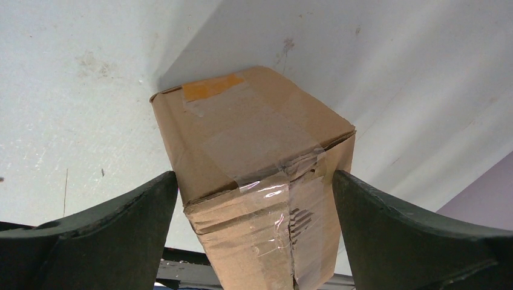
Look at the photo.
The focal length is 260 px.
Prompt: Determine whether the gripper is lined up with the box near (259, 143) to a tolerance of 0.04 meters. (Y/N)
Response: Y

